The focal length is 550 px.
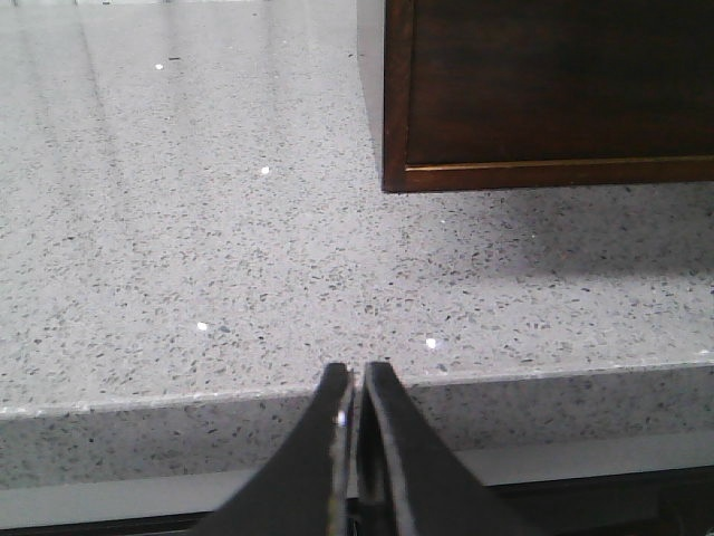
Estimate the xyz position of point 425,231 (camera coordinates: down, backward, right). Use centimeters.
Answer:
(-0.7, -25.9, 3.2)

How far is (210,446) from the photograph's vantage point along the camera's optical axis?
0.190 m

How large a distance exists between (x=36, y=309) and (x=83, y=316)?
0.021 meters

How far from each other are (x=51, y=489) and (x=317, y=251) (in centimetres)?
13.3

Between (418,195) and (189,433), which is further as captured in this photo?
(418,195)

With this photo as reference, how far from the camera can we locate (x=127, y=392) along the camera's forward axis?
0.605 ft

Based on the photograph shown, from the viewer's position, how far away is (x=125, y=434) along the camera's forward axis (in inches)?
7.26

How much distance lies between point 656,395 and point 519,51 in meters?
0.151

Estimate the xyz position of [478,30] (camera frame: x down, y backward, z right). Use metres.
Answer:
(-0.093, -0.240, 0.052)

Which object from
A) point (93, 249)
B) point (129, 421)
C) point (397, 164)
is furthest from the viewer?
point (397, 164)

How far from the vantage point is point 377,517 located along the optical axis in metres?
0.085

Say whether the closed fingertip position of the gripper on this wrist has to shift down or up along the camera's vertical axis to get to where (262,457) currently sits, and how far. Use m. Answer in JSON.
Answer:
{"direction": "down", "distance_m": 0.041}

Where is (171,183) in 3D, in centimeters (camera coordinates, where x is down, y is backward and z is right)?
(-3.4, -30.4, -10.3)

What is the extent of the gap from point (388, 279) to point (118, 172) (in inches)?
7.16

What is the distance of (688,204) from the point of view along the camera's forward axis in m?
0.270

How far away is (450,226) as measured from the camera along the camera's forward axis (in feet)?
0.859

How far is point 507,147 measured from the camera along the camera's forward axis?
0.896 feet

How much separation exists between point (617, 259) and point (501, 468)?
0.101 meters

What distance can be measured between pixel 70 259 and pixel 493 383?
0.616 feet

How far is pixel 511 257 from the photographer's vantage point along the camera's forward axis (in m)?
0.240

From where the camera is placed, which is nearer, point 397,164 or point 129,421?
point 129,421

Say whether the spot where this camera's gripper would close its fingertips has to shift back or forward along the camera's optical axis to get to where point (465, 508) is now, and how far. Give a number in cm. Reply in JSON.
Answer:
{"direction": "back", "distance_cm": 5.0}

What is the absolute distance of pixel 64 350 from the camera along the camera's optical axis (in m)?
0.201

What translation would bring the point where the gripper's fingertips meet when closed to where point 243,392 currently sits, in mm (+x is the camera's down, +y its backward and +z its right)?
(16, -67, -38)

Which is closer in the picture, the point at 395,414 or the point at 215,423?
the point at 395,414

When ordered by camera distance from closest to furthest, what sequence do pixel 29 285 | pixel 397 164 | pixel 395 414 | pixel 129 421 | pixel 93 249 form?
pixel 395 414 → pixel 129 421 → pixel 29 285 → pixel 93 249 → pixel 397 164

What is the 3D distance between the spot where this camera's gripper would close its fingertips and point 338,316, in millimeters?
96
